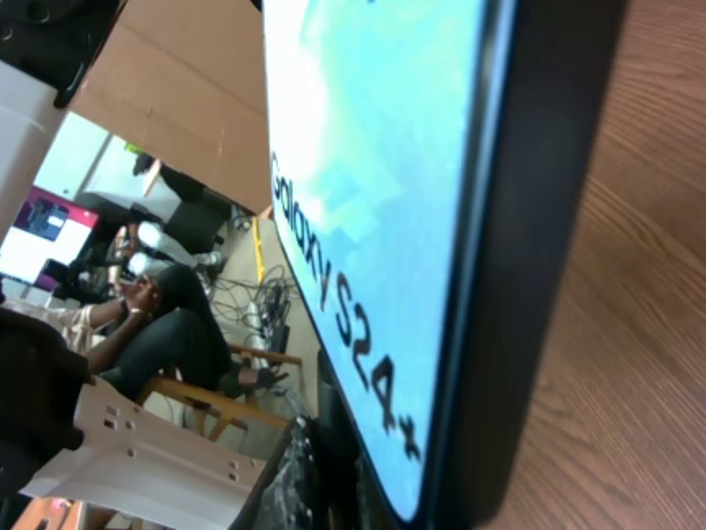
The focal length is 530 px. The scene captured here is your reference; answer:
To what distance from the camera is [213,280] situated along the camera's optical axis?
3.34 metres

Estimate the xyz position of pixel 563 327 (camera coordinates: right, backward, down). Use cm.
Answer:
(19.2, -48.5, 5.7)

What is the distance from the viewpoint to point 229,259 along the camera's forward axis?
139.55 inches

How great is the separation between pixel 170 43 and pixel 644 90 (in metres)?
0.59

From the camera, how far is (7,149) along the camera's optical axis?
0.21 m

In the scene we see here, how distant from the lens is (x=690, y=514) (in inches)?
13.85

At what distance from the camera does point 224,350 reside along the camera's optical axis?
6.443ft

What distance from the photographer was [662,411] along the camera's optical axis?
1.279ft

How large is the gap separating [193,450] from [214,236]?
3292 millimetres

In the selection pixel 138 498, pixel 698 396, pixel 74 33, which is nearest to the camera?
pixel 74 33

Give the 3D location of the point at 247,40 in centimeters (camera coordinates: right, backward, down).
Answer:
(-15.1, -74.7, -32.2)

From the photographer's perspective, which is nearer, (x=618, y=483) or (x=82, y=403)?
(x=82, y=403)

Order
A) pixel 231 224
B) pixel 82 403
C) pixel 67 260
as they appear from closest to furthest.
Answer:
pixel 82 403, pixel 67 260, pixel 231 224

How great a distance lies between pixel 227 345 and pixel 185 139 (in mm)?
1353

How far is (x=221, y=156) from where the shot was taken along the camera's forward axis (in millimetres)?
823

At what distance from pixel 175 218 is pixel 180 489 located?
3287 millimetres

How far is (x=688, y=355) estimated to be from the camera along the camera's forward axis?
391 mm

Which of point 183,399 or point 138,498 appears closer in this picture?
point 138,498

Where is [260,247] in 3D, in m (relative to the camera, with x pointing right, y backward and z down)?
(-0.559, -3.212, -0.105)

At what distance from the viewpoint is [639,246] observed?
0.46m

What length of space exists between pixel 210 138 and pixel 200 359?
3.882 ft

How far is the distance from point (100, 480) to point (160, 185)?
11.217ft

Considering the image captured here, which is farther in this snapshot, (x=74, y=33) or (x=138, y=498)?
(x=138, y=498)
